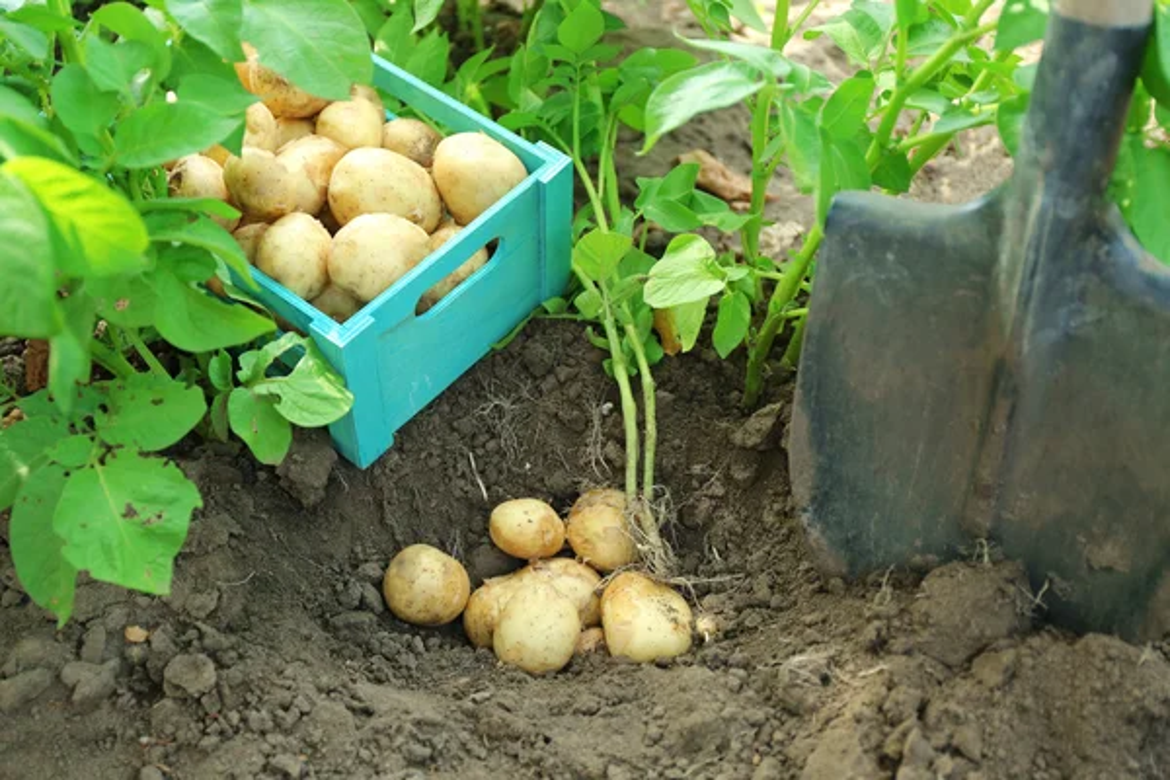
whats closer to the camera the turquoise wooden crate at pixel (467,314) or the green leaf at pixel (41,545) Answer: The green leaf is the nearer one.
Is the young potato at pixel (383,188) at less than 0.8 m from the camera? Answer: No
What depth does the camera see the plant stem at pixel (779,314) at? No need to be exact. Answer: Approximately 1.15 m.
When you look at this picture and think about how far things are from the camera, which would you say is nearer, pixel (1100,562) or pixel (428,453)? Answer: Pixel (1100,562), it seems.
